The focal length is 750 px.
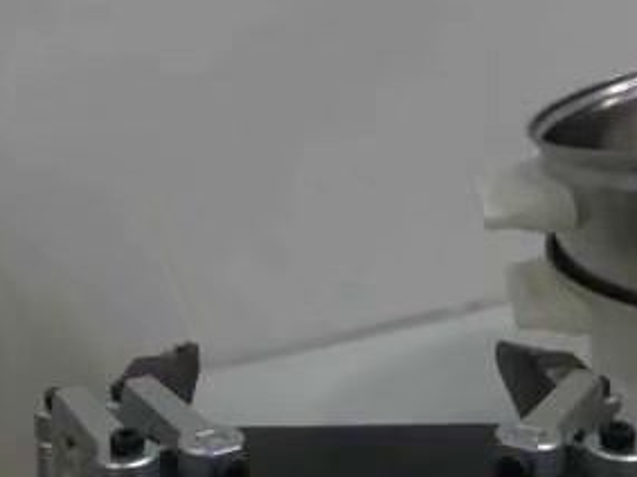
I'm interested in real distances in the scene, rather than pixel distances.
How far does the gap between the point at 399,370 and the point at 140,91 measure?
1.184 feet

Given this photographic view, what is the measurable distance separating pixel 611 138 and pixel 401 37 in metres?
0.274

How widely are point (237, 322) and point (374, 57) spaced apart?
0.305 m

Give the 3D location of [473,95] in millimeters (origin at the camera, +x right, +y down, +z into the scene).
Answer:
(147, -136, 699)

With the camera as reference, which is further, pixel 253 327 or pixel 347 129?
pixel 253 327

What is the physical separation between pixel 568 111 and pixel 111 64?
1.461ft

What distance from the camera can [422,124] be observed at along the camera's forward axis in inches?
27.96

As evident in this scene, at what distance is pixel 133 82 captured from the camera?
2.333ft

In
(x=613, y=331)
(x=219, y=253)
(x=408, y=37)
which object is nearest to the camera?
(x=613, y=331)

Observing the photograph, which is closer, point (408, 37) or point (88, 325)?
point (408, 37)

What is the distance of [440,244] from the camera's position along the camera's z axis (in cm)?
74.5

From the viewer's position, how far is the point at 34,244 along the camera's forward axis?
76.5 cm

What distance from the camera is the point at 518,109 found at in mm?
701

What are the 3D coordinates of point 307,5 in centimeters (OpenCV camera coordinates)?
(-1.1, -21.8, 68.1)

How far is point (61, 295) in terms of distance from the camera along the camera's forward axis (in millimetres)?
781

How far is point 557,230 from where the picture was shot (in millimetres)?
381

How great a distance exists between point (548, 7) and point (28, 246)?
0.565 metres

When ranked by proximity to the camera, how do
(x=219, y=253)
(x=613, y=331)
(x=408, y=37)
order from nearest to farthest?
(x=613, y=331) < (x=408, y=37) < (x=219, y=253)

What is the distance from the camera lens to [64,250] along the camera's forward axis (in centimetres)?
76.7

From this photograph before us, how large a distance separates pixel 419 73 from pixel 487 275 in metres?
0.214

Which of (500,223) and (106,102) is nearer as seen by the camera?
(500,223)

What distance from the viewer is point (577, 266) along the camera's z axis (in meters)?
0.392

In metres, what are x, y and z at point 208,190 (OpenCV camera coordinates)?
(-0.110, -0.049, 0.741)
